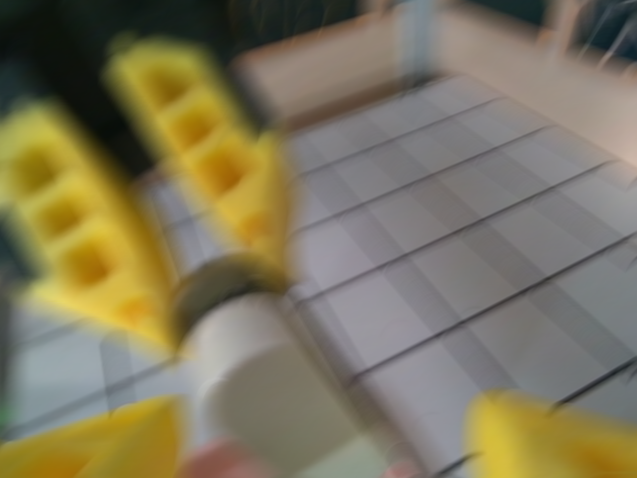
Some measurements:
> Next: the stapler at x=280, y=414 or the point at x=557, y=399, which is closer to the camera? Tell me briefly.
The stapler at x=280, y=414, it seems.
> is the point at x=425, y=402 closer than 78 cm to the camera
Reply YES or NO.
YES
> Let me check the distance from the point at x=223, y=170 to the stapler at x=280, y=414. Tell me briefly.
approx 5.7 cm
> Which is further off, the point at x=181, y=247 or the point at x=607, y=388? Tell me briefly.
That would be the point at x=181, y=247.
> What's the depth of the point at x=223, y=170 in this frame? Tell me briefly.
10.5 cm, roughly.
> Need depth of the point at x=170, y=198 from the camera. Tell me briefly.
The point at x=170, y=198 sits about 61.8 cm away.
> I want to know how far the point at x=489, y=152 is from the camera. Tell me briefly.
The point at x=489, y=152 sits about 59.2 cm away.
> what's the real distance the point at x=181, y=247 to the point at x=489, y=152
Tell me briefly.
Approximately 41.5 cm.
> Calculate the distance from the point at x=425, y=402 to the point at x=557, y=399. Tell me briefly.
My estimate is 10.3 cm.
